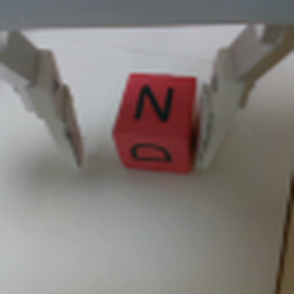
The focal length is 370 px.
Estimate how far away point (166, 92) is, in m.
0.166
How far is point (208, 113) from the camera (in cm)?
17.1
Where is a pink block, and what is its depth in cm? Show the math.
Location: (148, 120)
Edges: (151, 168), (156, 73)
Apparent size = √((156 - 151)² + (168 - 73)²) = 95 px
Real size ≈ 4.4 cm
Depth = focal length · real size / apparent size = 370 · 4.4 / 95 = 17.1 cm
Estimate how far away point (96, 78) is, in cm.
22.6
